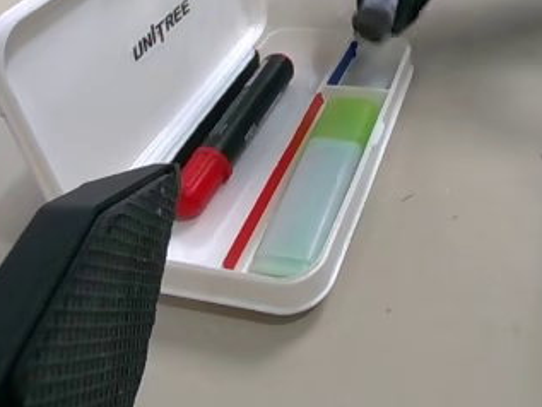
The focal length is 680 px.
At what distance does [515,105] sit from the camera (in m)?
0.311

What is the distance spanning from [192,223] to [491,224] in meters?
0.116

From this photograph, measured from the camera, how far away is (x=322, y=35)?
1.270 ft

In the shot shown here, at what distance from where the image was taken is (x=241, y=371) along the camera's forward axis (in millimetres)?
217

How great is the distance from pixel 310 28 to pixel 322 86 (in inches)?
3.05

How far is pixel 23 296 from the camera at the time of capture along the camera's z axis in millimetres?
68

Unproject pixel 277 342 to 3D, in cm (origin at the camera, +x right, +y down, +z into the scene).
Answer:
(0.3, 4.5, 22.4)

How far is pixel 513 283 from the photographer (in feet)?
0.745

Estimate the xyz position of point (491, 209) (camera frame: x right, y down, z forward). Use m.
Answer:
(0.086, 0.003, 0.257)

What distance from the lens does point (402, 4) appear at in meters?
0.336

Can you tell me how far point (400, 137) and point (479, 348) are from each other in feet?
0.391

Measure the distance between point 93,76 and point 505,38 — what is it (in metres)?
0.226

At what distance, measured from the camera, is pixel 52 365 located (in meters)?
0.068

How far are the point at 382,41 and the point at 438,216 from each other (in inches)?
4.91

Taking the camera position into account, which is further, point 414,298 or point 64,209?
point 414,298

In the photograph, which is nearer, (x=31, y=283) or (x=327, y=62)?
(x=31, y=283)

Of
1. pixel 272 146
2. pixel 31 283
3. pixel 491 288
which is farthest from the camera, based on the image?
pixel 272 146

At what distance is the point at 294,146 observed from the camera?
0.996ft

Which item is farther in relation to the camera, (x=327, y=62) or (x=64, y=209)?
(x=327, y=62)

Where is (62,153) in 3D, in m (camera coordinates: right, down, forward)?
(-0.073, -0.018, 0.250)

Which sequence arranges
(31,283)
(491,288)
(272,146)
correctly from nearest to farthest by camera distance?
(31,283) → (491,288) → (272,146)

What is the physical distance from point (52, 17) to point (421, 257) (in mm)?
152

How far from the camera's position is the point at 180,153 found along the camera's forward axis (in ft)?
0.980
